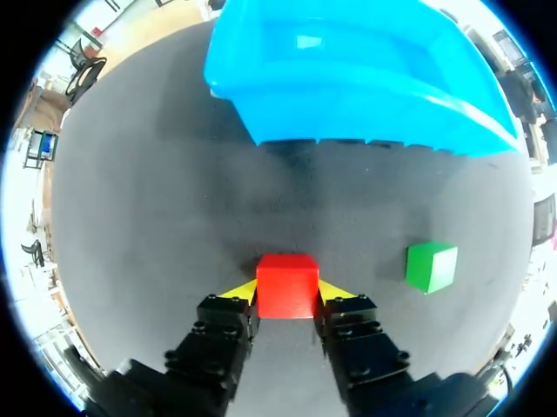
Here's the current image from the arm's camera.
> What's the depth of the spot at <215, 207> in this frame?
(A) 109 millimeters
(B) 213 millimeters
A
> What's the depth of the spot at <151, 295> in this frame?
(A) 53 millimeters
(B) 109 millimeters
B
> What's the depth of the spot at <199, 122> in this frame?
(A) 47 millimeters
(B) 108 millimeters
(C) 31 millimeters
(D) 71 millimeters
B
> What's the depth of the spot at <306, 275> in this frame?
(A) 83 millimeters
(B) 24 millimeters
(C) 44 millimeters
A
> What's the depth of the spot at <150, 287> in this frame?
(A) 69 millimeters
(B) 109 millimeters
B
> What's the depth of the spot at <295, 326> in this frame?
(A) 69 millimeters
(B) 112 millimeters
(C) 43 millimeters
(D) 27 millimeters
B
